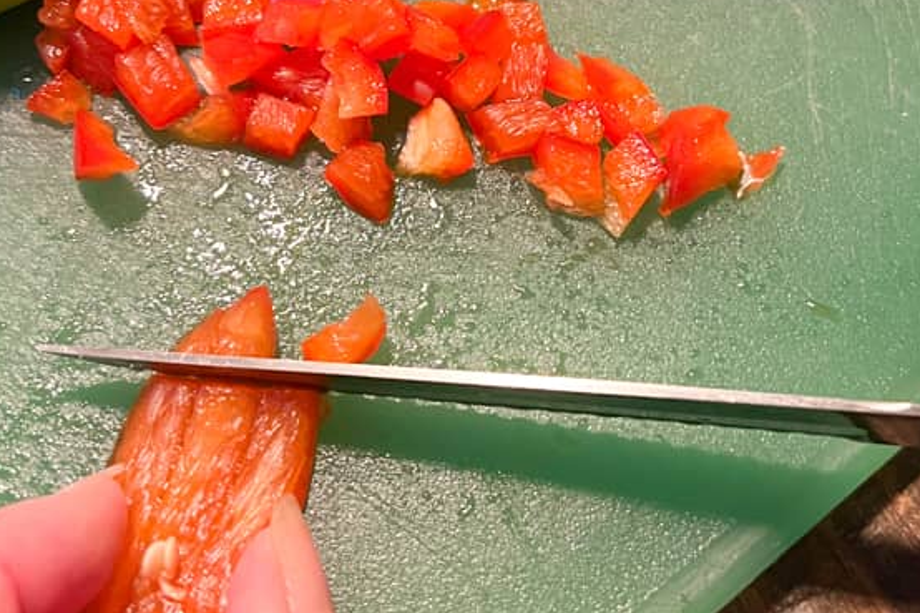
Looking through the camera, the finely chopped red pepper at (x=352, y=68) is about 249 mm away.
